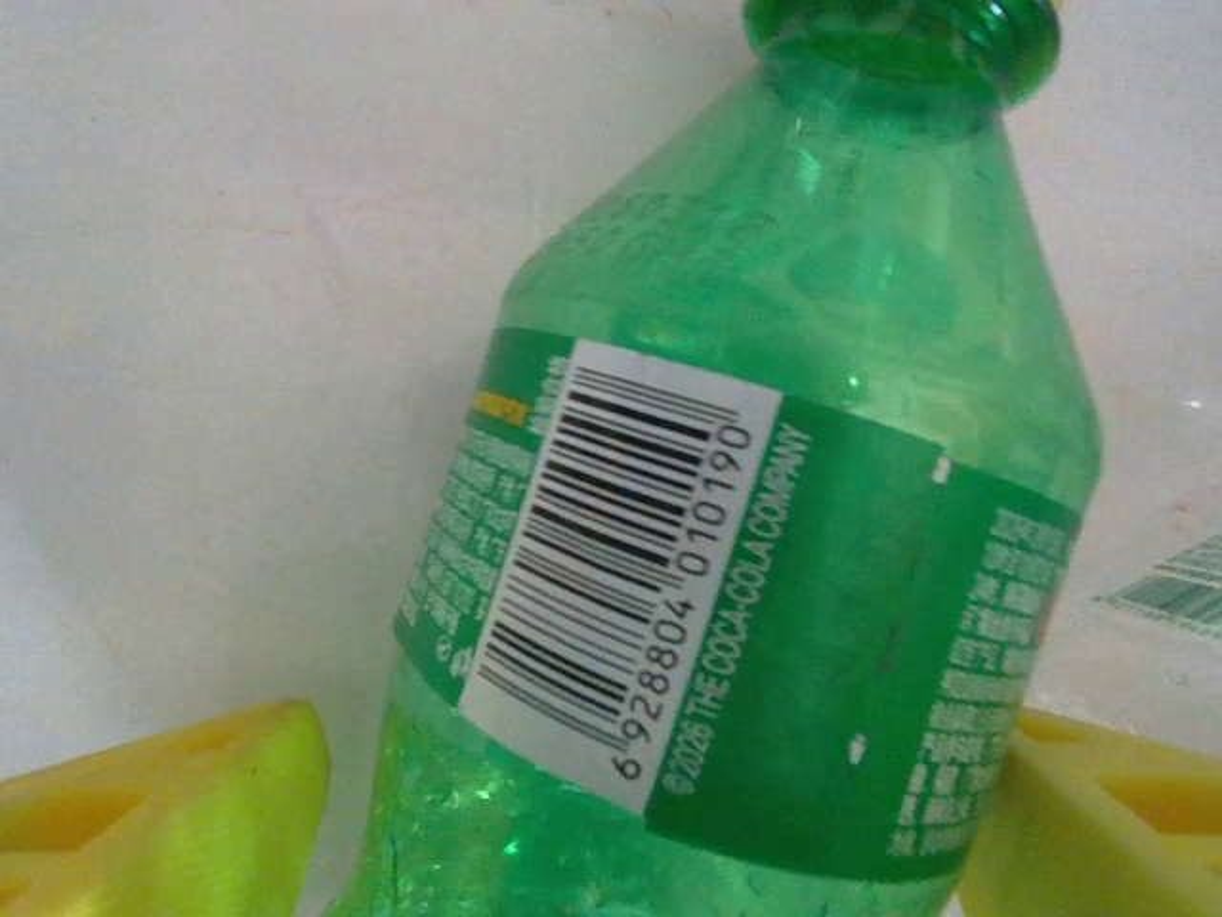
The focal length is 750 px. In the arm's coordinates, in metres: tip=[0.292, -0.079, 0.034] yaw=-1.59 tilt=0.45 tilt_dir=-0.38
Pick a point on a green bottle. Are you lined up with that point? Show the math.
Green bottle: pixel (718, 625)
Spot straight below the gripper: (624, 737)
Offset right in the image ≈ 0.002 m
Offset up in the image ≈ 0.023 m
Image right, in the arm's axes = (cos(yaw), sin(yaw)) = (cos(-1.59), sin(-1.59)) = (-0.019, -1.000)
Image up, in the arm's axes = (-sin(yaw), cos(yaw)) = (1.000, -0.019)
Move = offset right · image right + offset up · image up = 0.002 · (-0.019, -1.000) + 0.023 · (1.000, -0.019) = (0.023, -0.002) m
New position = tip + move = (0.292, -0.079) + (0.023, -0.002) = (0.315, -0.081) m
Length of the move = √(0.023² + (-0.002)²) = 0.023 m
Lined up (within 0.02 m)? 0.023 ≥ 0.02, so no
